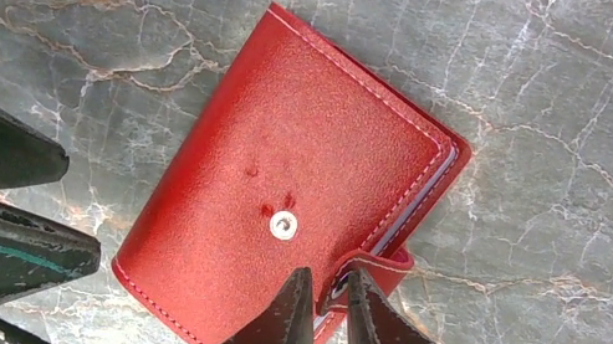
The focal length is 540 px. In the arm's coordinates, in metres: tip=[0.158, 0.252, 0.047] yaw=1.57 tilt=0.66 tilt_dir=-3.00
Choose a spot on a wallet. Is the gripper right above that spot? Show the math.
Wallet: pixel (313, 167)
Going straight down, the gripper lands at: (337, 257)
Offset right in the image ≈ -0.007 m
Offset up in the image ≈ 0.028 m
Image right, in the arm's axes = (cos(yaw), sin(yaw)) = (cos(1.57), sin(1.57)) = (0.001, 1.000)
Image up, in the arm's axes = (-sin(yaw), cos(yaw)) = (-1.000, 0.001)
Move = offset right * image right + offset up * image up = -0.007 * (0.001, 1.000) + 0.028 * (-1.000, 0.001) = (-0.028, -0.007) m
New position = tip + move = (0.158, 0.252) + (-0.028, -0.007) = (0.130, 0.245) m
Distance to move = sqrt((-0.028)^2 + (-0.007)^2) = 0.029 m
Lined up (within 0.02 m)? 0.029 >= 0.02, so no
